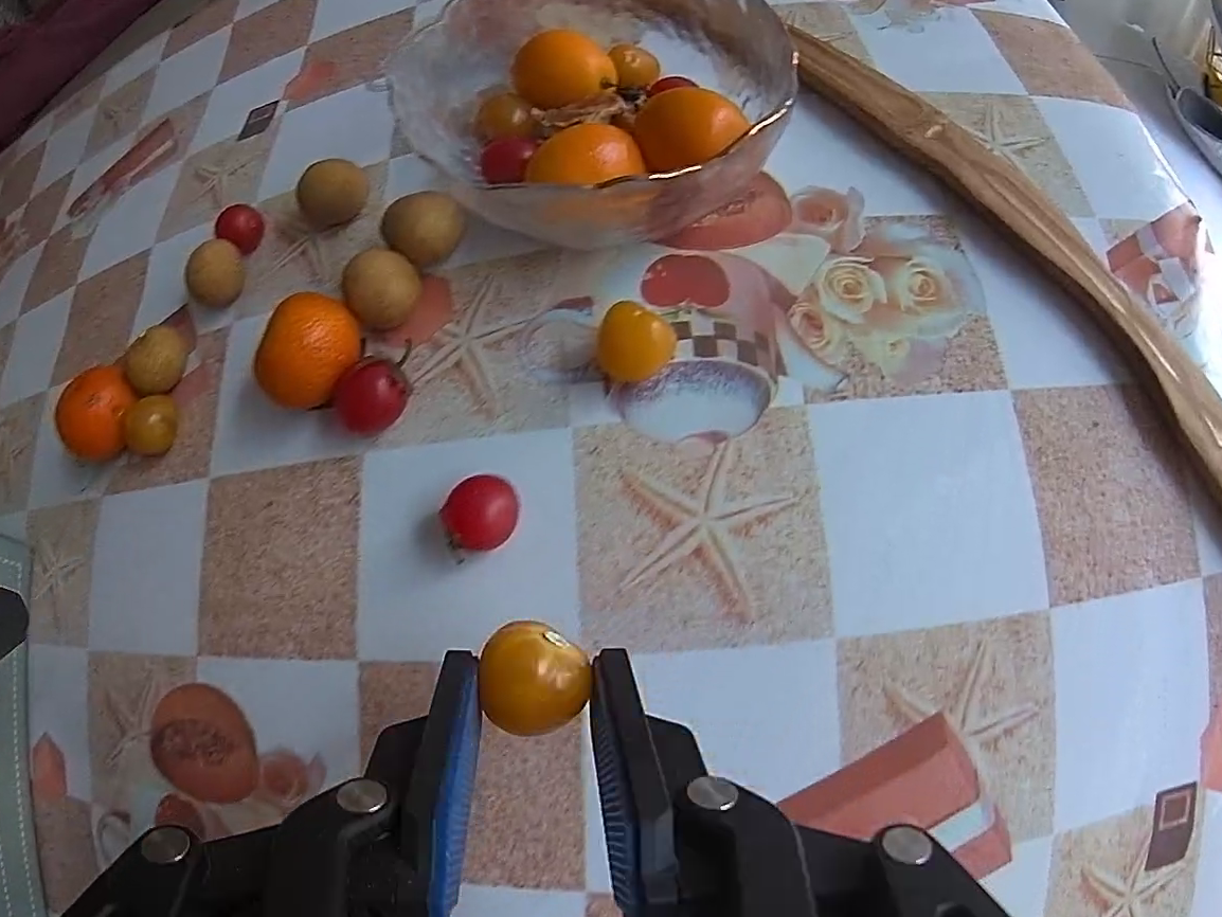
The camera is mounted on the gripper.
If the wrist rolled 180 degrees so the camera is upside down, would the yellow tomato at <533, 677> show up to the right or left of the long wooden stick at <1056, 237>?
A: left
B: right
B
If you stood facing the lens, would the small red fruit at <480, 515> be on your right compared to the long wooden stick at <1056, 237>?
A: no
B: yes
B
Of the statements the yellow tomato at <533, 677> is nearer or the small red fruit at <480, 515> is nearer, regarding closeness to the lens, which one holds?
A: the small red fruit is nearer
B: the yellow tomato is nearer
B
